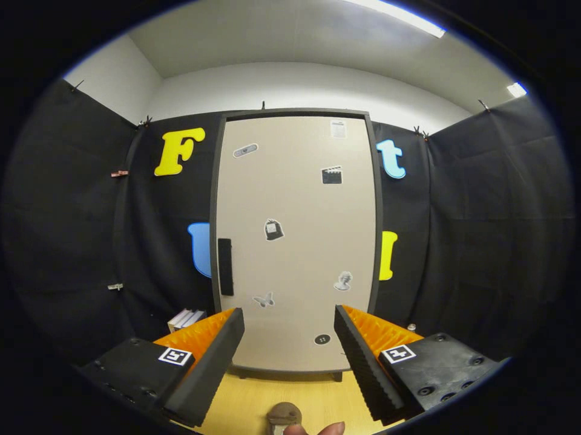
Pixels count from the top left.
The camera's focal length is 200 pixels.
camera-nearest of the spot at pixel (417, 135) and the spot at pixel (350, 296) = spot at pixel (350, 296)
the spot at pixel (439, 255) to the spot at pixel (417, 135) straight line (metres) = 0.91
Distance (the spot at pixel (287, 301), the spot at pixel (218, 179)) (metres) = 0.39
farther target (the spot at pixel (218, 179), the spot at pixel (267, 106)) = spot at pixel (267, 106)
depth to the spot at pixel (439, 255) (metres) = 0.88
